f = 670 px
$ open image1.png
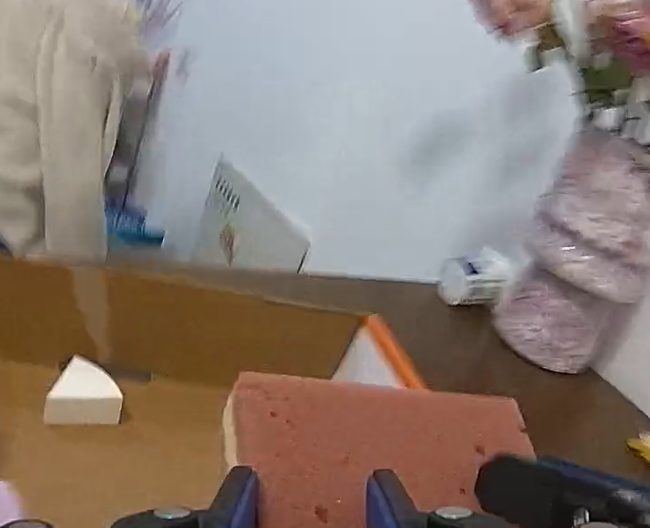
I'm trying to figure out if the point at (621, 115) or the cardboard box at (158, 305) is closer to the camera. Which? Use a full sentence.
In the depth comparison of the point at (621, 115) and the cardboard box at (158, 305), the closer one is the cardboard box at (158, 305).

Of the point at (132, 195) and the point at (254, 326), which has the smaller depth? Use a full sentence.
In the depth comparison of the point at (132, 195) and the point at (254, 326), the closer one is the point at (254, 326).

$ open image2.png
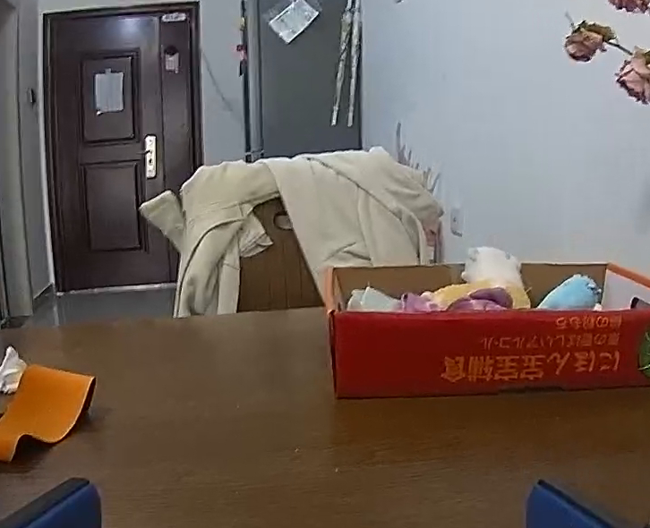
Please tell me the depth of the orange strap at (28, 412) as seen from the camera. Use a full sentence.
In this image, the depth of the orange strap at (28, 412) is roughly 46.2 centimeters.

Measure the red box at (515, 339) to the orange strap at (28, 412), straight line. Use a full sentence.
Going straight from the red box at (515, 339) to the orange strap at (28, 412) covers 37.8 centimeters.

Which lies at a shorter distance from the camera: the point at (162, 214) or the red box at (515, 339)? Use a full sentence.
Comparing the point at (162, 214) and the red box at (515, 339), the smaller distance from the camera belongs to the red box at (515, 339).

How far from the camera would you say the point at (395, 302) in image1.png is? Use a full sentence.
The z-distance from the camera to the point at (395, 302) in image1.png is 65.3 centimeters.

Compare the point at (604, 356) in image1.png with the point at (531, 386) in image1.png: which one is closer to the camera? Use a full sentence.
Of the point at (604, 356) in image1.png and the point at (531, 386) in image1.png, the lower depth value goes to the point at (531, 386) in image1.png.

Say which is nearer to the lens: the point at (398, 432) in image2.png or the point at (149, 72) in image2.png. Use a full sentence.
Comparing the point at (398, 432) in image2.png and the point at (149, 72) in image2.png, the smaller distance from the camera belongs to the point at (398, 432) in image2.png.

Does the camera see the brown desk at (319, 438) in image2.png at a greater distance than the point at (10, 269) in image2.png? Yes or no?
No

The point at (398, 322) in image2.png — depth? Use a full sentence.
Looking through the camera, the point at (398, 322) in image2.png is about 50.1 centimeters away.

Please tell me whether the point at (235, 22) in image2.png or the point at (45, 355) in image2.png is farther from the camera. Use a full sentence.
Of the point at (235, 22) in image2.png and the point at (45, 355) in image2.png, the one farther from the camera is the point at (235, 22) in image2.png.

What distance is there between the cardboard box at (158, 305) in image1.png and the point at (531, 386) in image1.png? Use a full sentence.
The Euclidean distance from the cardboard box at (158, 305) in image1.png to the point at (531, 386) in image1.png measures 36.3 centimeters.

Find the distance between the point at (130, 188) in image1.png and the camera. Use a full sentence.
The distance between the lens and the point at (130, 188) in image1.png is 196.6 centimeters.

